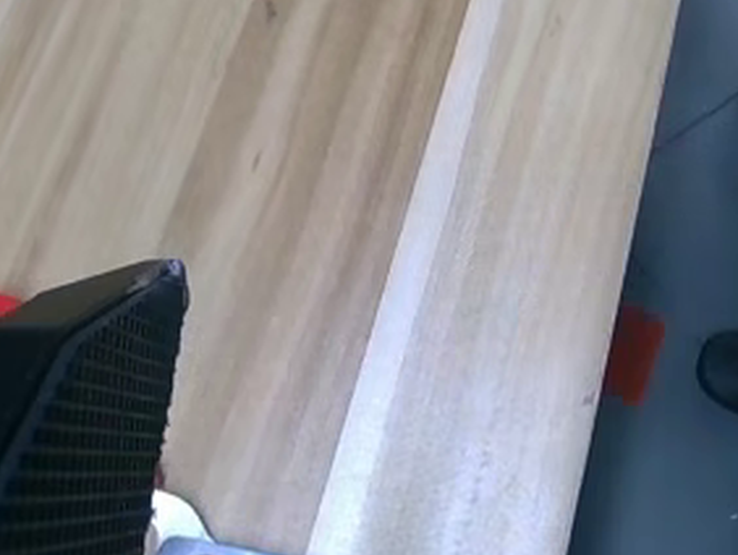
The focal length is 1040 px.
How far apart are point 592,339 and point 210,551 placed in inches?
3.80

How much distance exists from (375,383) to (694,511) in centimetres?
65.3

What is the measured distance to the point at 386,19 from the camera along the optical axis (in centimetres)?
26.9

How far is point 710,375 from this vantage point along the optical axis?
2.696ft

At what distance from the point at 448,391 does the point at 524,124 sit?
69mm

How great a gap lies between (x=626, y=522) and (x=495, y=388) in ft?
2.086

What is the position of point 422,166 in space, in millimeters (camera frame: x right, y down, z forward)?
(14, -28, 254)

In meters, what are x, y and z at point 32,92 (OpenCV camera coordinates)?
(-0.088, -0.049, 0.276)

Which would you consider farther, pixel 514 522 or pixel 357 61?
pixel 357 61

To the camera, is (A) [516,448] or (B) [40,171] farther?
(B) [40,171]

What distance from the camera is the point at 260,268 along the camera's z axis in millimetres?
252

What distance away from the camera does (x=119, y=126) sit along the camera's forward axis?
27.0cm

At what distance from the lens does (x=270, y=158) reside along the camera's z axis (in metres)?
0.261

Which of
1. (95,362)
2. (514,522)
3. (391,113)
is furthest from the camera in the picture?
(391,113)

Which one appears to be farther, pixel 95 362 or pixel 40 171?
pixel 40 171

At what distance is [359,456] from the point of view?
23.4cm

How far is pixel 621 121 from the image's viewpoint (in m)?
0.250

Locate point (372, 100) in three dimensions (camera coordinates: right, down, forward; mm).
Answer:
(1, -45, 262)

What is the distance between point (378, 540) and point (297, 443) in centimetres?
2.8

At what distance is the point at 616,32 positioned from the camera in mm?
258

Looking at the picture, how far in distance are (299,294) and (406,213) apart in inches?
1.27

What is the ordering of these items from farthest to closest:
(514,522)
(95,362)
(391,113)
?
(391,113) > (514,522) > (95,362)

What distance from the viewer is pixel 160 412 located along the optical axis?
0.099m
